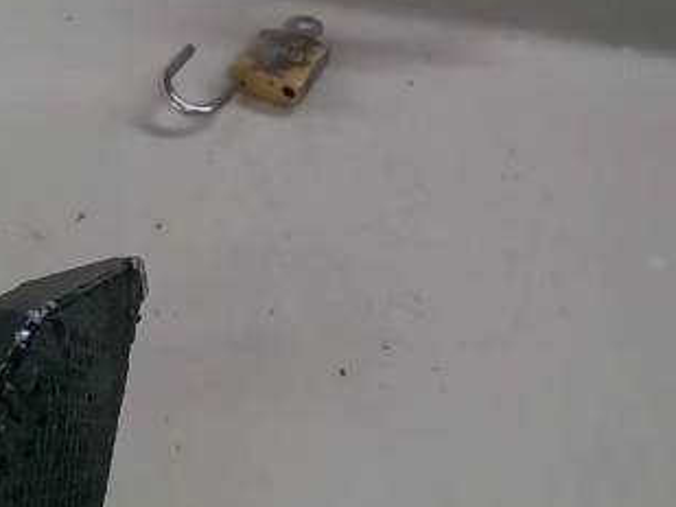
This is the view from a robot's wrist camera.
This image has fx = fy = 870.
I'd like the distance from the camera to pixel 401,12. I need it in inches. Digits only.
10.9
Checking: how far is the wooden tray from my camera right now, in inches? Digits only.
No wooden tray visible
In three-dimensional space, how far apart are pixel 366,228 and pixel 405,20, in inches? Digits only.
3.5
